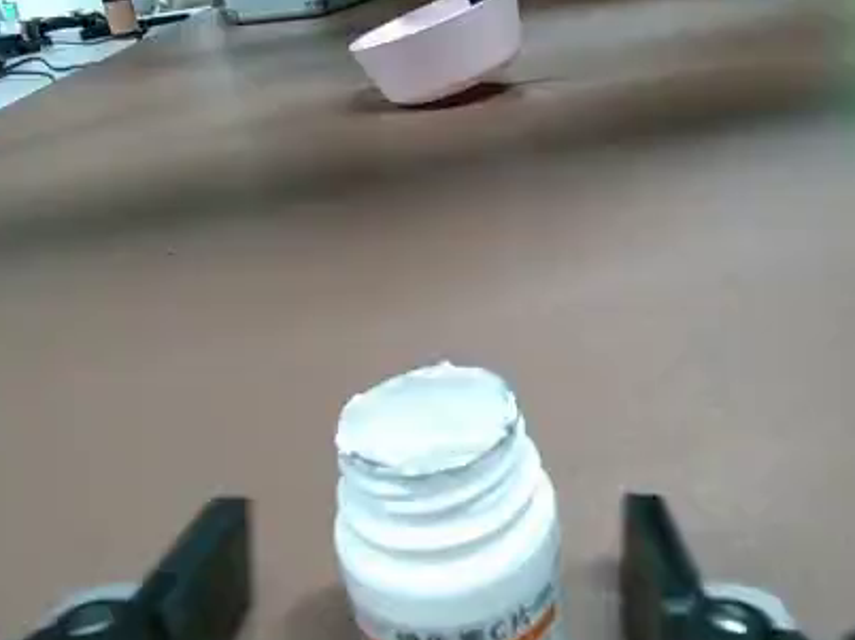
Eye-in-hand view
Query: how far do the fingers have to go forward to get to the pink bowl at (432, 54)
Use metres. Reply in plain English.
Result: The axial distance from the jaws to the pink bowl at (432, 54) is 0.378 metres.
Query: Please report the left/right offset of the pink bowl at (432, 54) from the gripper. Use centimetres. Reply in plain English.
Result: The TCP must translate sideways to align with the pink bowl at (432, 54), by 3.2 centimetres left.
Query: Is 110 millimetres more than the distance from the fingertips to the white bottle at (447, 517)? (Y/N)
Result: Y
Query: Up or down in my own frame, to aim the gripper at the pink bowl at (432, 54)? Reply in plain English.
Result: For pointing at the pink bowl at (432, 54), the required vertical shift in the end effector's frame is up.
